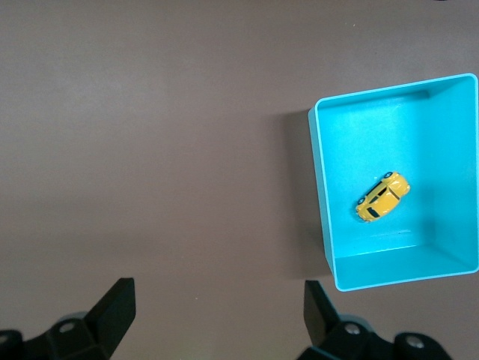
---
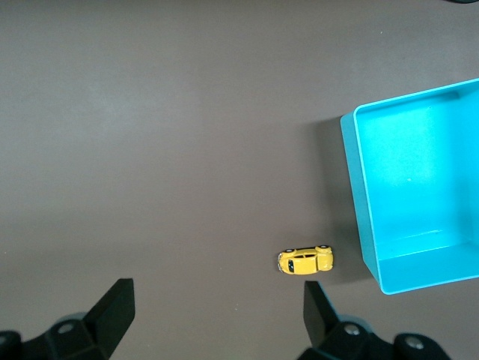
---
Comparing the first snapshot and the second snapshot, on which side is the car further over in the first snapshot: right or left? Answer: right
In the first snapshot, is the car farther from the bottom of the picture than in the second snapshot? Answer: yes
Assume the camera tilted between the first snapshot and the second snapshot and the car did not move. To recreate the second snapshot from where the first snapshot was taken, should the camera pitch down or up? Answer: up
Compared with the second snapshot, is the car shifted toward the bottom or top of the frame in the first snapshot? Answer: top
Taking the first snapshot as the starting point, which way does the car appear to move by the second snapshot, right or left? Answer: left
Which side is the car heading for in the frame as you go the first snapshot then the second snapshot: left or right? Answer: left
